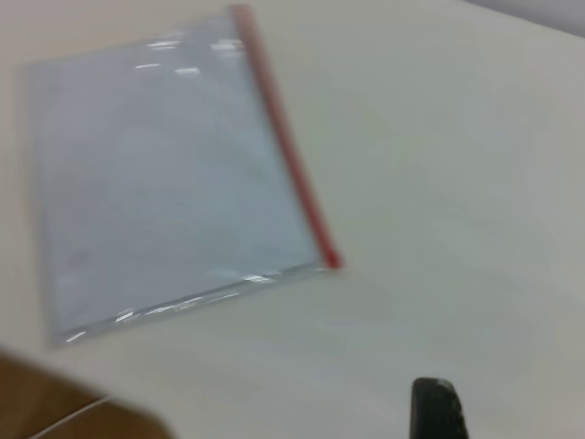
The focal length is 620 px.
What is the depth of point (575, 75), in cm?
68.6
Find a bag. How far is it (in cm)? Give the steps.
Position in the image: (164, 186)
Edge pixels: (35, 208), (290, 135)
Size in pixels = sqrt((290 - 35)**2 + (208 - 135)**2) = 265 px
Actual size ~ 24.1 cm
Distance = focal length * actual size / size in pixels = 620 * 24.1 / 265 = 56.4 cm
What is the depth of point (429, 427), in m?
0.103
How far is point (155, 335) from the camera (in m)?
0.497
